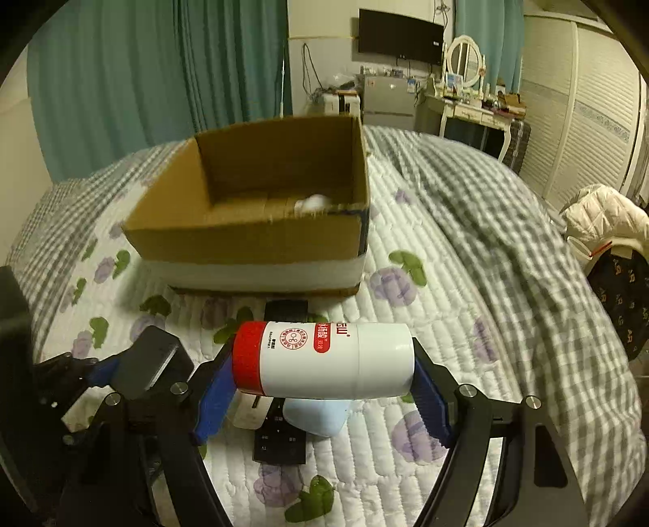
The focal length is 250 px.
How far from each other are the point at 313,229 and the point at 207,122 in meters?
2.362

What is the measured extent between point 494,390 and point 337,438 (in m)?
0.137

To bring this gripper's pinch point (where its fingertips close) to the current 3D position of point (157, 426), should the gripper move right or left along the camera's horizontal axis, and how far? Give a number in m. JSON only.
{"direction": "left", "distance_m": 0.049}

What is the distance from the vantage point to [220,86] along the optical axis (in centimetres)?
159.3

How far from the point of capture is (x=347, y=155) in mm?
300

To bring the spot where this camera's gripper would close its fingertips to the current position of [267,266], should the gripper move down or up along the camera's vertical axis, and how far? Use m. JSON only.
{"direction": "up", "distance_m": 0.041}

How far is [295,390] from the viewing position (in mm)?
94

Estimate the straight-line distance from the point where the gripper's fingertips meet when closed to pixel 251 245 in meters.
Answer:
0.090

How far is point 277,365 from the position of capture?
0.093m

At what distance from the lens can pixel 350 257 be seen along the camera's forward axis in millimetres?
191

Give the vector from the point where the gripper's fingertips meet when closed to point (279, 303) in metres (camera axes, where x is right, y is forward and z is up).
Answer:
(-0.045, 0.108, 0.006)

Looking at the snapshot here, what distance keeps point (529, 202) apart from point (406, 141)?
319 millimetres

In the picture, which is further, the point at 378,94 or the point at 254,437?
the point at 378,94

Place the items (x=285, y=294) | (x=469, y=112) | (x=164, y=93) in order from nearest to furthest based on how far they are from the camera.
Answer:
(x=285, y=294), (x=164, y=93), (x=469, y=112)

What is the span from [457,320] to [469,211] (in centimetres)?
15.6

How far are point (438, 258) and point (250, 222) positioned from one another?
0.651ft

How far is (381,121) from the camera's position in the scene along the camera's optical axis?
158.2 centimetres

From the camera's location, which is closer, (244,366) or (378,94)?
(244,366)

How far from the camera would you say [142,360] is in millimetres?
137

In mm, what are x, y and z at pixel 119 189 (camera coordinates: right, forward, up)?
(-436, 377, 176)

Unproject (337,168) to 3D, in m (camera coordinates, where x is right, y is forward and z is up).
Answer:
(0.017, 0.318, 0.140)

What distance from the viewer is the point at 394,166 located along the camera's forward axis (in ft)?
1.313

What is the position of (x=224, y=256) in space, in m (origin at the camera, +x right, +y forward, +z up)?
(-0.079, 0.186, 0.013)

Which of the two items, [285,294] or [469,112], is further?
[469,112]

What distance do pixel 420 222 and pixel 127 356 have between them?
13.26 inches

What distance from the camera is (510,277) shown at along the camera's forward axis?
0.690 ft

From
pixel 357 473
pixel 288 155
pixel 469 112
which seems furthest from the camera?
pixel 469 112
